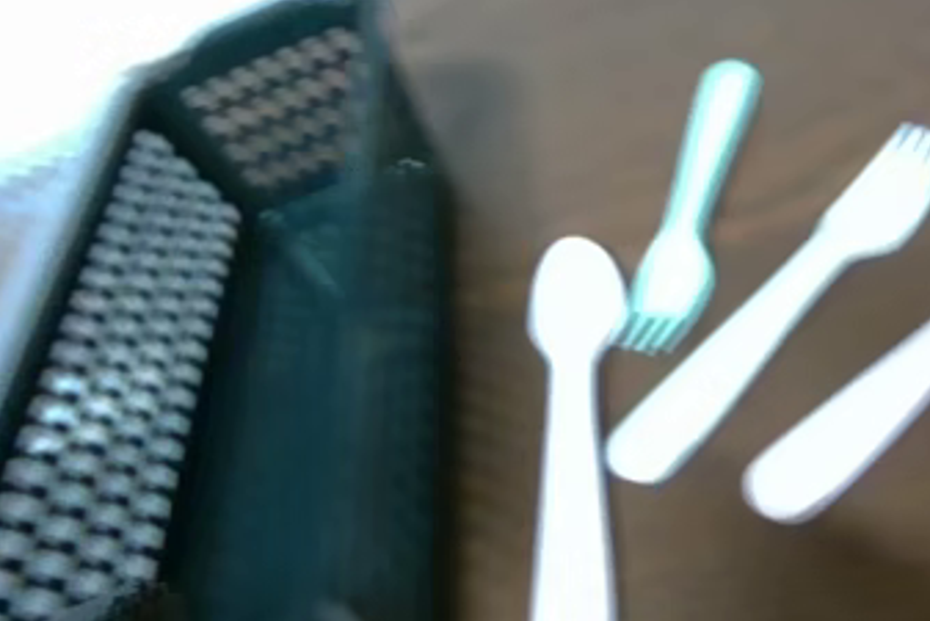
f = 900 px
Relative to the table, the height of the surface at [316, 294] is 0 millimetres.
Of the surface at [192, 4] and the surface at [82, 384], the surface at [192, 4] is lower.
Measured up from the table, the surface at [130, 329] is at 49 millimetres.
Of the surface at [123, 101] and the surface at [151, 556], the surface at [123, 101] is higher.
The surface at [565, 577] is 0 millimetres above the table.
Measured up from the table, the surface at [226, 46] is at 85 millimetres.
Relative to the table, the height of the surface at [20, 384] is 82 millimetres.
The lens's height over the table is 239 millimetres.
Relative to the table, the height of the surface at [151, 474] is 23 millimetres.
